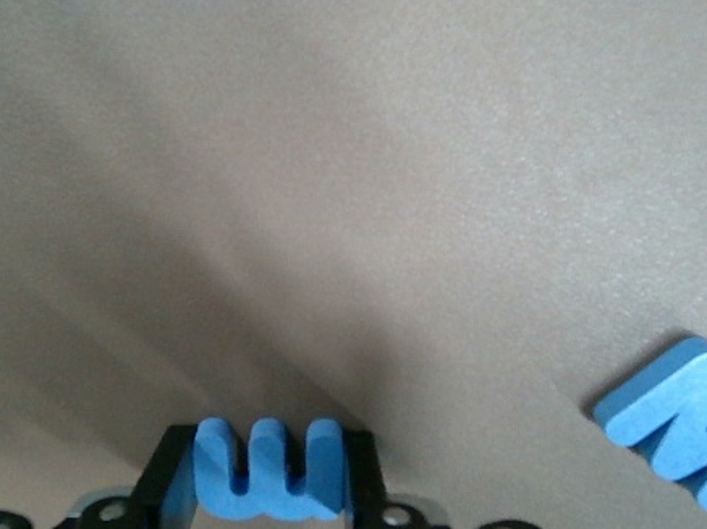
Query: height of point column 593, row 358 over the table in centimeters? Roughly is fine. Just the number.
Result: 0
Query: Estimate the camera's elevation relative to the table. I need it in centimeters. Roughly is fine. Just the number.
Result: 14
